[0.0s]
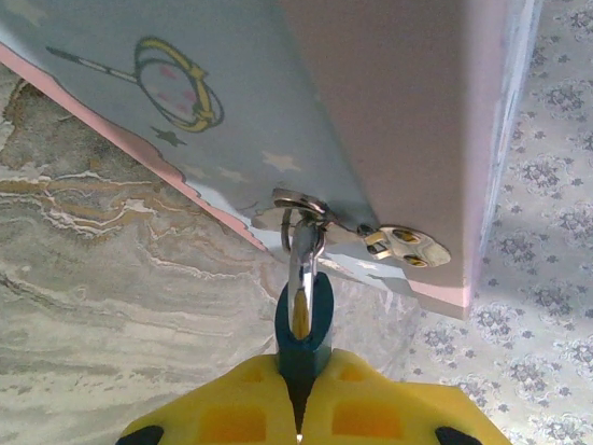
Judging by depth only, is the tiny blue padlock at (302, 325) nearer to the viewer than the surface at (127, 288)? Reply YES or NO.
YES
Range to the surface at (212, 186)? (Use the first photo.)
0.108 m
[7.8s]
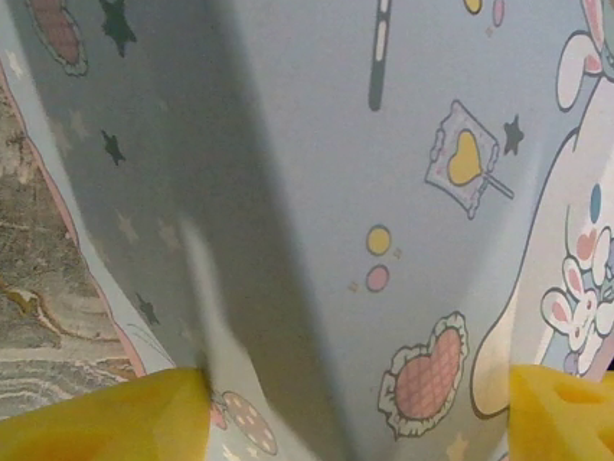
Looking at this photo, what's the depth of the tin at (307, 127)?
0.054 m
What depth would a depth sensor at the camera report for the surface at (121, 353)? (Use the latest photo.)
0.126 m
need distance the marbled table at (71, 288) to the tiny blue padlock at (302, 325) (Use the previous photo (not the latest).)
0.066 m
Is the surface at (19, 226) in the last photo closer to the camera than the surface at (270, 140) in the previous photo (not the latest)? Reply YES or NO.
NO
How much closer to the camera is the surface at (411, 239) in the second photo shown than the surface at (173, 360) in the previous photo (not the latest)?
0.087 m
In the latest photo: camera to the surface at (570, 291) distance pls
0.100 m
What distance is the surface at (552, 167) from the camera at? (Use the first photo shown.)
0.597 m
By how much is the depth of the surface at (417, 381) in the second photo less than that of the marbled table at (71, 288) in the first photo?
0.033 m
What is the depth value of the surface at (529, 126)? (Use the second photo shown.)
0.079 m
